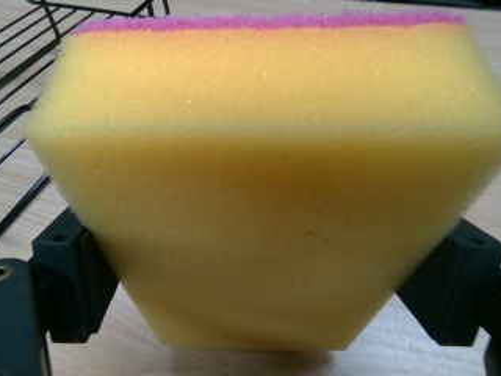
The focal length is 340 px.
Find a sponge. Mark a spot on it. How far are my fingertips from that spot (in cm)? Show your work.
Where the fingertips would meet: at (248, 207), depth ≈ 11.2 cm
Sponge: at (271, 151), depth ≈ 4.1 cm
Ahead = object depth - fingertip depth = 4.1 - 11.2 = -7.1 cm
Right of the fingertips ≈ -0.3 cm
Down from the fingertips ≈ -1.1 cm
Straight-line distance = √(ahead² + right² + down²) = √((-7.1)² + (-0.3)² + (-1.1)²) = 7.2 cm
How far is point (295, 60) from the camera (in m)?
0.044
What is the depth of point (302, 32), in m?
0.047
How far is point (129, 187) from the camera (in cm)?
4.9
